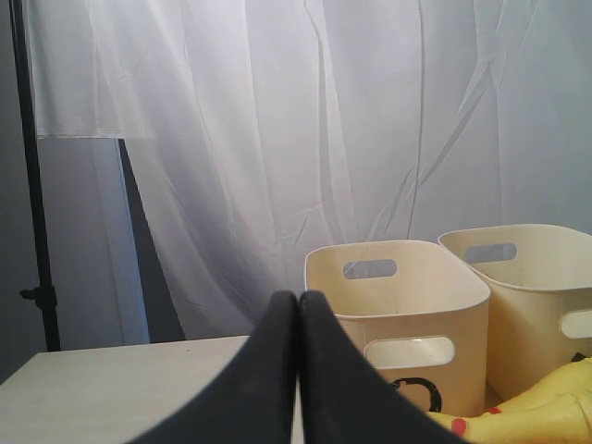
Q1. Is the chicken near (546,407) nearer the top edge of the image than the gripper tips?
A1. No.

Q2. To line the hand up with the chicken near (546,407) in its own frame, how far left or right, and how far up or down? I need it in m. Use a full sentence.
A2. Aligning the claw with the chicken near (546,407) in the gripper's frame takes 0.205 metres to the right and 0.220 metres down.

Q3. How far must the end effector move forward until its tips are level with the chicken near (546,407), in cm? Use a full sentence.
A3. In the gripper's forward direction, the gap from the tips to the chicken near (546,407) measures 19.3 centimetres.

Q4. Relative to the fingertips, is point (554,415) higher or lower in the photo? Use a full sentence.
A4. Point (554,415) is lower in the photo.

